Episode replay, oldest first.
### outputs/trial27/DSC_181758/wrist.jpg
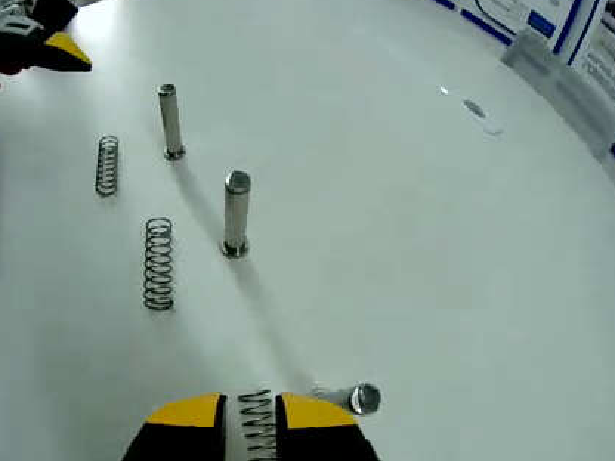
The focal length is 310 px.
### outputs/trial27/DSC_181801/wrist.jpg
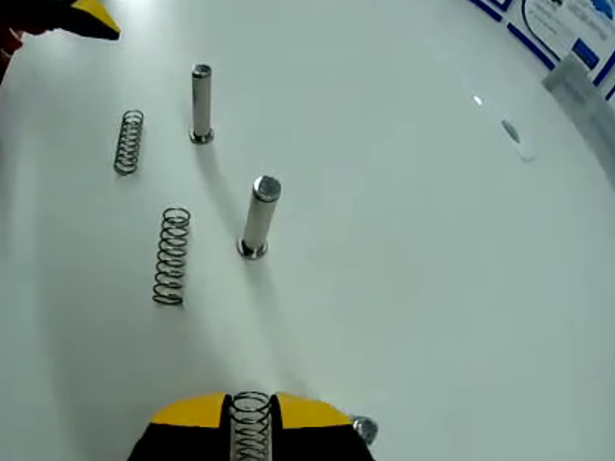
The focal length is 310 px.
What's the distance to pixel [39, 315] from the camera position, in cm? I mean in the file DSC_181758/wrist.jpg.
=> about 12.3 centimeters
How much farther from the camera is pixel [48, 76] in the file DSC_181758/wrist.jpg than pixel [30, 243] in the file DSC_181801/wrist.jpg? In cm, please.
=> 11.8 centimeters
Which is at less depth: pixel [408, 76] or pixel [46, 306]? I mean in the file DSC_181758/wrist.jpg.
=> pixel [46, 306]
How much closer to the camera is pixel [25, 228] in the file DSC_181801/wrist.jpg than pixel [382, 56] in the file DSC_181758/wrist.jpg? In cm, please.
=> 26.5 centimeters
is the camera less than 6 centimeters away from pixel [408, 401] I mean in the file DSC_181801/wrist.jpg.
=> no
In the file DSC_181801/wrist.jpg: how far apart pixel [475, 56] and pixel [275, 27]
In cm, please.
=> about 42.8 centimeters
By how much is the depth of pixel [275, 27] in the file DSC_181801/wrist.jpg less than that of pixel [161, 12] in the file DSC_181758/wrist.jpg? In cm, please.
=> 8.1 centimeters
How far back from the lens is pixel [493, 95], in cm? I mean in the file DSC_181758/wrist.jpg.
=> about 46.1 centimeters
